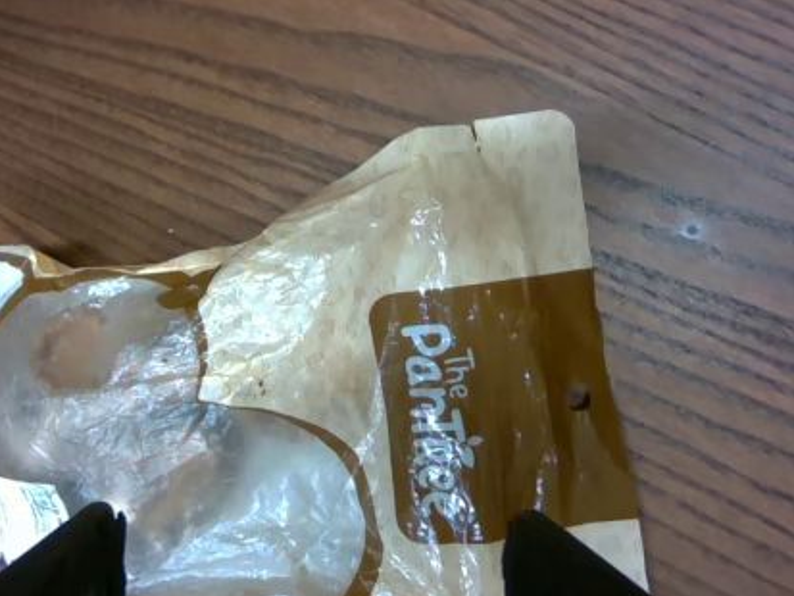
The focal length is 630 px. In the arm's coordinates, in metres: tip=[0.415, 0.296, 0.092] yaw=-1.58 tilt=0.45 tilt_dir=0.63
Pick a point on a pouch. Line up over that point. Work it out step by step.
Pouch: pixel (297, 352)
Spot straight below the gripper: (402, 434)
Gap right in the image ≈ -0.027 m
Gap up in the image ≈ 0.019 m
Image right, in the arm's axes = (cos(yaw), sin(yaw)) = (cos(-1.58), sin(-1.58)) = (-0.009, -1.000)
Image up, in the arm's axes = (-sin(yaw), cos(yaw)) = (1.000, -0.009)
Move = gap right × image right + gap up × image up = -0.027 × (-0.009, -1.000) + 0.019 × (1.000, -0.009) = (0.019, 0.027) m
Target = tip + move = (0.415, 0.296) + (0.019, 0.027) = (0.434, 0.323) m
Length of the move = √(0.019² + 0.027²) = 0.033 m
Already lined up (within 0.02 m)? 0.033 ≥ 0.02, so no
